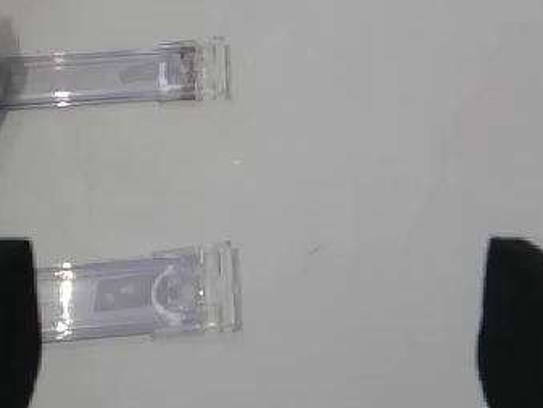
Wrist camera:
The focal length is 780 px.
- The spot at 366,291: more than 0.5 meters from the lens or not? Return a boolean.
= false
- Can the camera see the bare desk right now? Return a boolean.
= true
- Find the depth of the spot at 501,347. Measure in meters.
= 0.115
